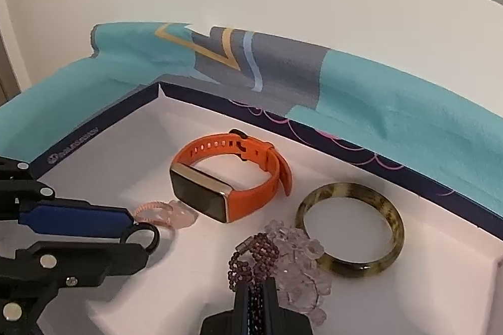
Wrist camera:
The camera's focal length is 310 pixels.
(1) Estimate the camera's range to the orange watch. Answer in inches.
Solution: 6.3 inches.
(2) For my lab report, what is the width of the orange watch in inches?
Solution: 2.6 inches.
